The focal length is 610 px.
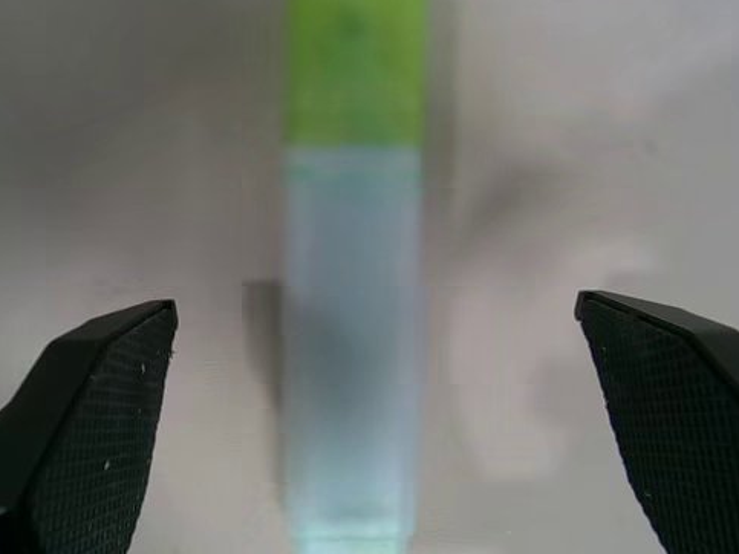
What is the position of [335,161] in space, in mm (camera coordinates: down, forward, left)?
(-21, 110, 6)

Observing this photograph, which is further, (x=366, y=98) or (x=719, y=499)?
(x=366, y=98)

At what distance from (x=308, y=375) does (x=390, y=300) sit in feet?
0.070

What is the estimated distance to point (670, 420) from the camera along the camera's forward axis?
7.9cm

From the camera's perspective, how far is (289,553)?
125 mm

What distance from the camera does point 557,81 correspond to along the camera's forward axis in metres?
0.130

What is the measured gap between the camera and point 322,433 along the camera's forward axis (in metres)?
0.115

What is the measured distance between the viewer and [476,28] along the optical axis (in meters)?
0.127

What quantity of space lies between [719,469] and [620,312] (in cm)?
2.7

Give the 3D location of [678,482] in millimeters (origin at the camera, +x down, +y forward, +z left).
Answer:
(26, 78, -39)

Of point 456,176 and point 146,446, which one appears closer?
point 146,446

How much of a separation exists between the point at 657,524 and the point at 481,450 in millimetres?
49

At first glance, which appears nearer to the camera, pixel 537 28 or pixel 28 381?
pixel 28 381

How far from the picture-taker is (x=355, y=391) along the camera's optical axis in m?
0.115

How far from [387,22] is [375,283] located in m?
0.048

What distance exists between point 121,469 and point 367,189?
6.2 cm

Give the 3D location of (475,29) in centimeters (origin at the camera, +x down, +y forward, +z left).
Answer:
(-5.2, 12.7, -2.2)

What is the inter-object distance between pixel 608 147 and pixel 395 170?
0.168 ft

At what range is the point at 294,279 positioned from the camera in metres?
0.114

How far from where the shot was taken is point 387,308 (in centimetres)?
11.5

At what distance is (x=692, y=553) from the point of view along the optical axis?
7.6 cm
